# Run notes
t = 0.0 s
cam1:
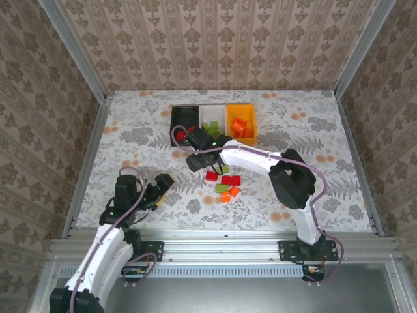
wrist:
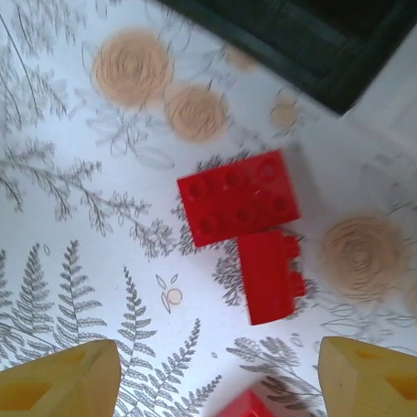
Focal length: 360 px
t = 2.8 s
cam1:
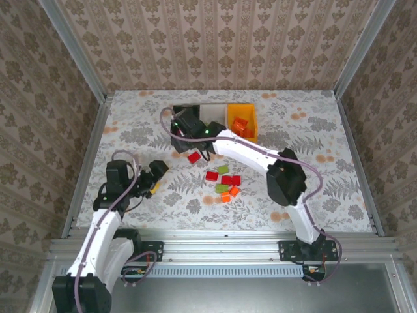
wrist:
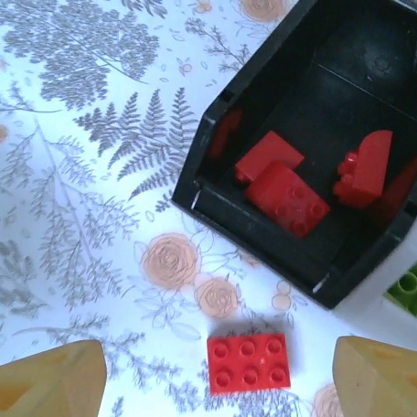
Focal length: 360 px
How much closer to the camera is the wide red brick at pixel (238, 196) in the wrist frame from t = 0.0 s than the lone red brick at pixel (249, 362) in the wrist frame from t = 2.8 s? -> 0.057m
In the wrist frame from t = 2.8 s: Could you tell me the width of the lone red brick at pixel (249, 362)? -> 0.032m
